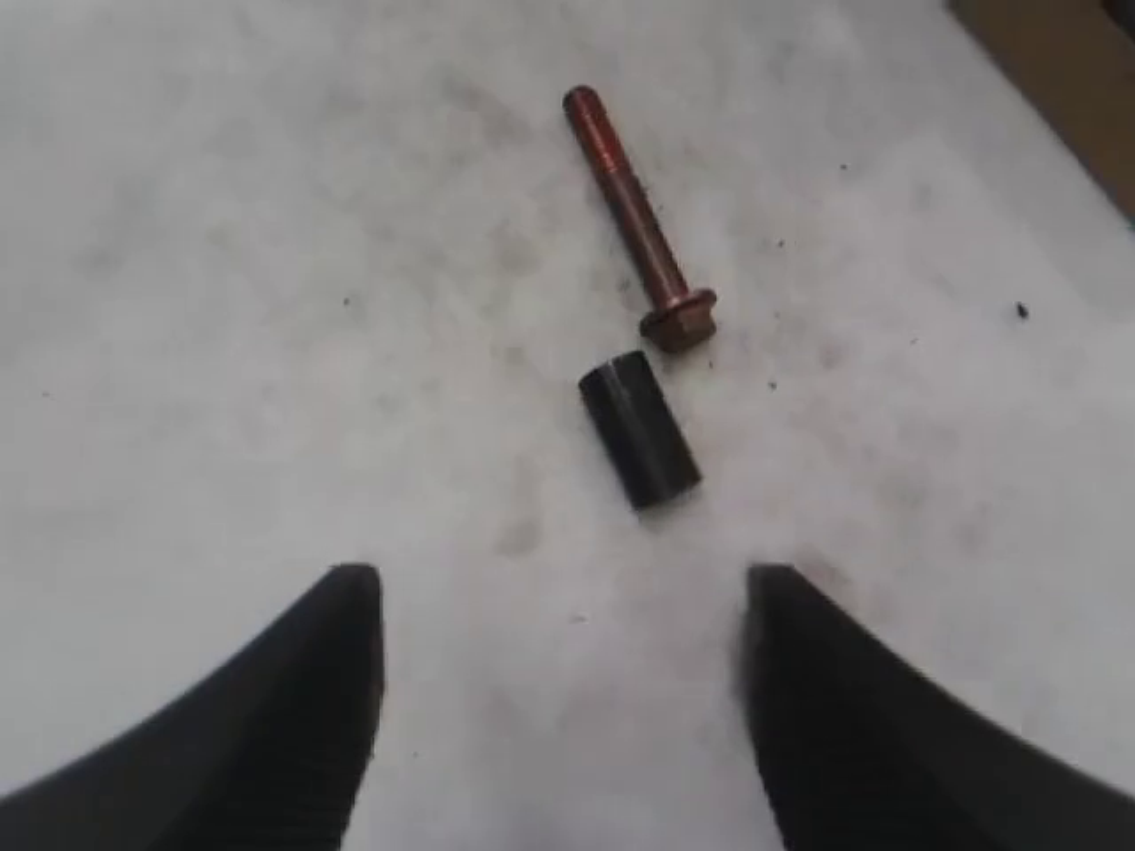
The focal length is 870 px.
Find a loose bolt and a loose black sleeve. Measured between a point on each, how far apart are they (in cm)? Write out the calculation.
Loose bolt: at (637, 211), depth ≈ 23.0 cm
Loose black sleeve: at (639, 431), depth ≈ 21.2 cm
Difference across the image ≈ 5.7 cm
Depth difference = 23.0 - 21.2 = 1.8 cm
Straight-line distance = sqrt(difference across the image^2 + depth difference^2) = sqrt(5.7^2 + 1.8^2) = 6.0 cm
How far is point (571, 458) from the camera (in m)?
0.22
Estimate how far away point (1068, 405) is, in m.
0.24
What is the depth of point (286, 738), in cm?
8.1
